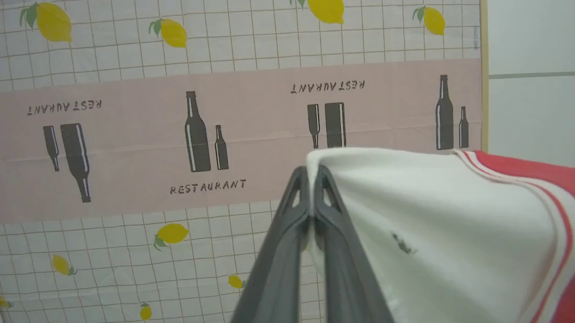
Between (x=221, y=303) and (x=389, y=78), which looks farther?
(x=221, y=303)

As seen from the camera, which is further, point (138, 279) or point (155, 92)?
point (138, 279)

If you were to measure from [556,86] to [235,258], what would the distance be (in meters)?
1.018

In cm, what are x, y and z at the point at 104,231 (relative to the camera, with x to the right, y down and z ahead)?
(-42.8, 16.4, 61.1)

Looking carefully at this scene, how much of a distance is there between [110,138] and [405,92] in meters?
0.681

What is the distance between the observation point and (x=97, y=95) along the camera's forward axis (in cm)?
56.3

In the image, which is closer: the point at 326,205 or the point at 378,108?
the point at 326,205

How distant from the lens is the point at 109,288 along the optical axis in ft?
2.081

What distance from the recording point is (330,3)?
0.557 m

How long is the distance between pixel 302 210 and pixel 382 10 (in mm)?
643

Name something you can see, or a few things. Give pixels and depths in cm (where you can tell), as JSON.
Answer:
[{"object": "checked cloth", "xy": [176, 134], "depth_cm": 58.0}, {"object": "garment", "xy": [491, 248]}]

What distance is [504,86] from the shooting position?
661mm

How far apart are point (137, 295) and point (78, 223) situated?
0.220 meters

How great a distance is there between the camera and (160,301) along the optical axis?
64.1 centimetres

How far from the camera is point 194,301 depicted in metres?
0.643

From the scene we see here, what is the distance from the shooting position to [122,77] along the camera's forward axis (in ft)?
1.838

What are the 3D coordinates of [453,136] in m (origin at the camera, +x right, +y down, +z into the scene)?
(0.416, -0.063, 0.613)

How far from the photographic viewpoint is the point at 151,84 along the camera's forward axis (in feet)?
1.848
